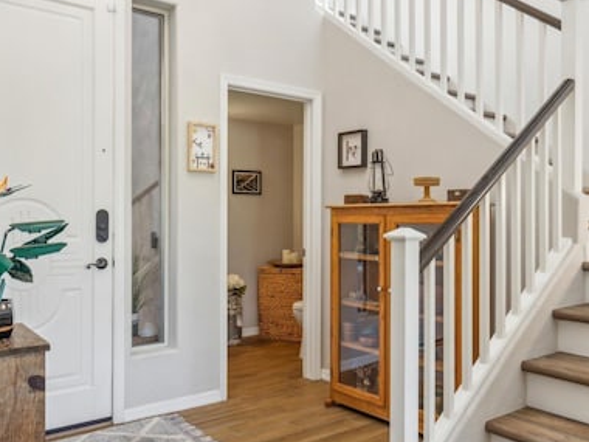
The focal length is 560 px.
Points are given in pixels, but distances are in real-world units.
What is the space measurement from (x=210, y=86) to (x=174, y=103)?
266 mm

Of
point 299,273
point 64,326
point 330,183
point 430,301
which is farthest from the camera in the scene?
point 299,273

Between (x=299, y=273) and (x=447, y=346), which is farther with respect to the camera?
(x=299, y=273)

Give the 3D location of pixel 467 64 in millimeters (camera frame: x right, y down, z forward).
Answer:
(1303, -1181, 4138)

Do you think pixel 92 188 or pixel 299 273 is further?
pixel 299 273

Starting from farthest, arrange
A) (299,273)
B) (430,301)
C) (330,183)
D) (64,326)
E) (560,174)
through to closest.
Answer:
(299,273) → (330,183) → (64,326) → (560,174) → (430,301)

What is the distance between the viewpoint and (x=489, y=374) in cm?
223

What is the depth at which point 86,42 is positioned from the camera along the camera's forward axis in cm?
307

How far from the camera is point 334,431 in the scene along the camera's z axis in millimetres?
3063

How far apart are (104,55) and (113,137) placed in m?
0.46

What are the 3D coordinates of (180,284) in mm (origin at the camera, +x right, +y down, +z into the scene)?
(-695, 386, 3434)

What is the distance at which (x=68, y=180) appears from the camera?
3014mm

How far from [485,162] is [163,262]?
6.62 feet

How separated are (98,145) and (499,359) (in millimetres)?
2319

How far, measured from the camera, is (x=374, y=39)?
389 centimetres

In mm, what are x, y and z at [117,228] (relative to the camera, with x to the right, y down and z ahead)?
(-997, 41, 3160)

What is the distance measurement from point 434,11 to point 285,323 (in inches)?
122

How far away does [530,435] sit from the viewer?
6.79 ft

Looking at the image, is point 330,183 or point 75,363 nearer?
point 75,363

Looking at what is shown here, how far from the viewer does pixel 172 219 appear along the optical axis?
11.3 feet

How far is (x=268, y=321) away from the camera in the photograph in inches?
219

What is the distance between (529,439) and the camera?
2.05m

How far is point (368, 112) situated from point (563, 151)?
142 cm
